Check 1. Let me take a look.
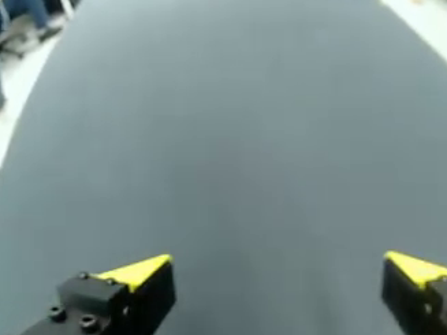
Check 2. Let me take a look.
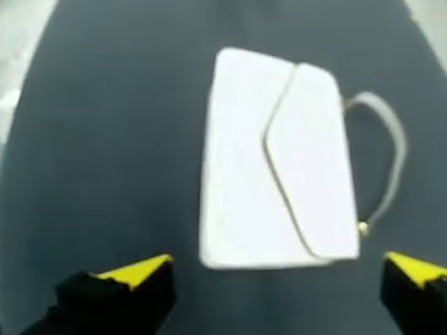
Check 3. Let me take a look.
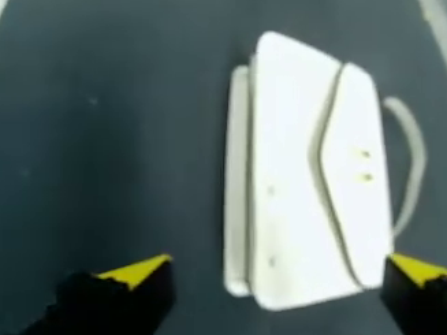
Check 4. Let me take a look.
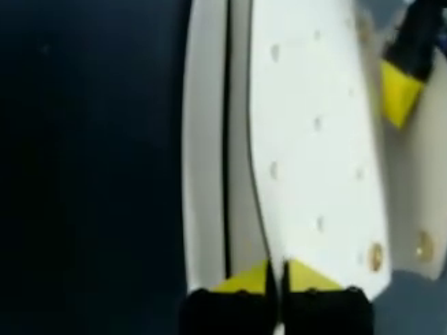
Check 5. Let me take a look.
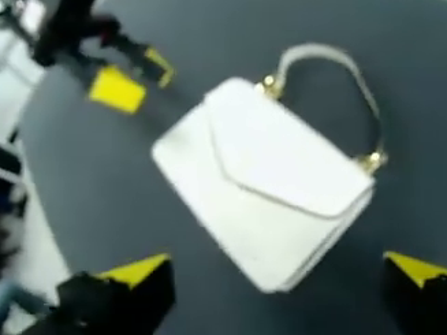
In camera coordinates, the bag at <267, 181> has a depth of 24.9 centimetres.
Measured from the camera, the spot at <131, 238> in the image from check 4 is 12.5 centimetres away.
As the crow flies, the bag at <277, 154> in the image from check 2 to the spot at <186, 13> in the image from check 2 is 27.0 centimetres.
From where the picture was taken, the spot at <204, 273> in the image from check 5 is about 31.4 centimetres away.
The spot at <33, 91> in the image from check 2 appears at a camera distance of 30.7 centimetres.
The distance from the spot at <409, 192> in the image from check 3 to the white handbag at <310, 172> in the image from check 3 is 18.5 centimetres.
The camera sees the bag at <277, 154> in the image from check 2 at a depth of 23.9 centimetres.
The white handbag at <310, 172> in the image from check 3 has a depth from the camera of 19.6 centimetres.
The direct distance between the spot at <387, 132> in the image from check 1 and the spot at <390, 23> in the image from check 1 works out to 29.6 centimetres.
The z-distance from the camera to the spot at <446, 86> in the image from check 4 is 13.1 centimetres.
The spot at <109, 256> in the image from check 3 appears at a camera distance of 20.1 centimetres.
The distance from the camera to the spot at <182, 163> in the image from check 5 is 30.2 centimetres.
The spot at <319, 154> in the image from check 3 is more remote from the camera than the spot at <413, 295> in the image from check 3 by 13.0 centimetres.
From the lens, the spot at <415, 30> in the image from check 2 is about 43.6 centimetres away.
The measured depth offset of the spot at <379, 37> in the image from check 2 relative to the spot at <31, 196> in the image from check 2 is 14.3 centimetres.
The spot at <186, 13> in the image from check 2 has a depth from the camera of 37.4 centimetres.
